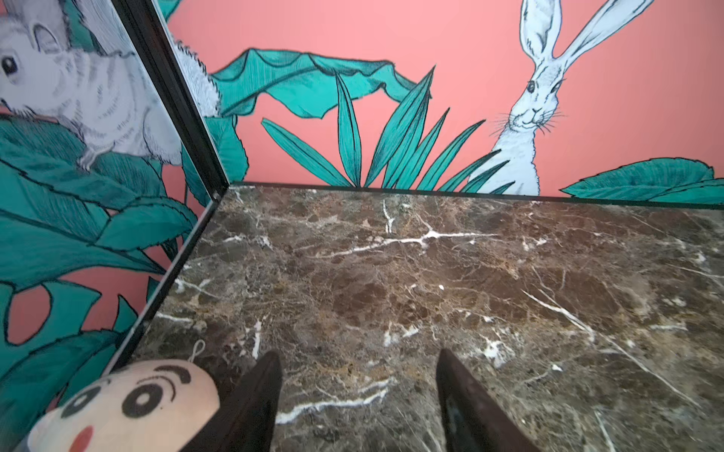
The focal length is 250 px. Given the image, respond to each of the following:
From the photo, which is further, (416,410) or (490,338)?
(490,338)

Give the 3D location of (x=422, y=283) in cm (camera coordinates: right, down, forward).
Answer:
(9.1, 8.2, 33.7)

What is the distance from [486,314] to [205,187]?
494 mm

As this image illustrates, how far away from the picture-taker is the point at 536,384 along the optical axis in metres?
0.262

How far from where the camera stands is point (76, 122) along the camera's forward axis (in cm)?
26.7

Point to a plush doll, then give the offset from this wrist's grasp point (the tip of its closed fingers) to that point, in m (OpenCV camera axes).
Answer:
(129, 407), offset (-0.151, 0.069, 0.078)

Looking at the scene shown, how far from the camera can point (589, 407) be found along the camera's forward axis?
249 mm

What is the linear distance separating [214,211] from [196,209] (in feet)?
0.214

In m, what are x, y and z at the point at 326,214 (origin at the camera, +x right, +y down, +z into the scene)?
(-0.046, -0.006, 0.421)

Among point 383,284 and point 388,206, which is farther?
point 388,206

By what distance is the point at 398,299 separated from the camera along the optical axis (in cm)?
32.3

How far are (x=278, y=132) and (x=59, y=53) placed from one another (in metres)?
0.243

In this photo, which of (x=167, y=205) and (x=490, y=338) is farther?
(x=167, y=205)

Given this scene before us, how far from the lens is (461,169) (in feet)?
1.506

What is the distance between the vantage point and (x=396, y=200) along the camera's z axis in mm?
441

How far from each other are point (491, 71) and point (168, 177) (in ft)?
1.647

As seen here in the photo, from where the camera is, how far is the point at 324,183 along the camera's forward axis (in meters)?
0.495

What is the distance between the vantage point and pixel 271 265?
1.164 ft
